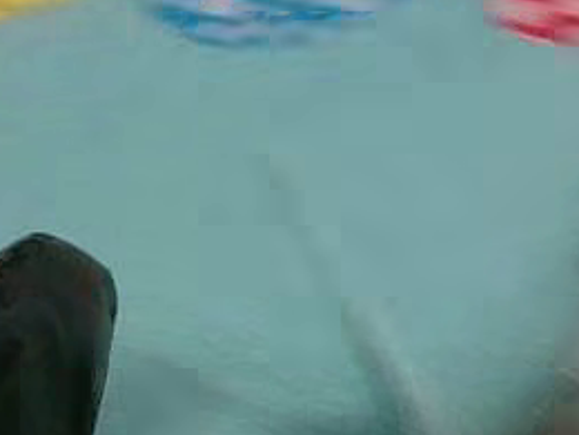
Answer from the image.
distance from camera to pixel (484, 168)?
~33.0 centimeters

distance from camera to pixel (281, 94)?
~39.1 centimeters

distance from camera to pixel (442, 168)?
~33.4 centimeters

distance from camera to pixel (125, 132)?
~38.5 centimeters

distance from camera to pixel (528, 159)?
~33.2 centimeters

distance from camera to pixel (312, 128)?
~36.9 centimeters

